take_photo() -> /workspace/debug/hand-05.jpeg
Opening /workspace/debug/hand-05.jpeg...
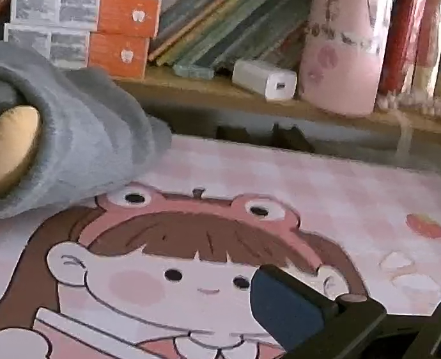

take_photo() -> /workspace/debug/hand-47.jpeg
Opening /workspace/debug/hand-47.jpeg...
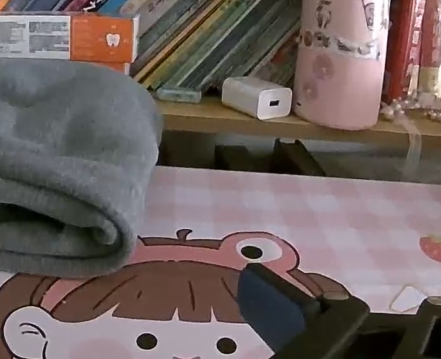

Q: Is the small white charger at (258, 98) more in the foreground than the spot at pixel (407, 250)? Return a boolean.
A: false
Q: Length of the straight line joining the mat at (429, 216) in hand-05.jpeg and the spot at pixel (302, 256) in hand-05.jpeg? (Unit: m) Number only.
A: 0.161
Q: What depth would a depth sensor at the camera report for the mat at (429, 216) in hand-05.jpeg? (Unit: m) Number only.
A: 0.385
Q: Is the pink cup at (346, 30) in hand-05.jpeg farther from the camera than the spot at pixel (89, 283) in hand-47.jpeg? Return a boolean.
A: true
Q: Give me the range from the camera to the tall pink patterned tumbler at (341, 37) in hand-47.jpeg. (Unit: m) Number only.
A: 0.389
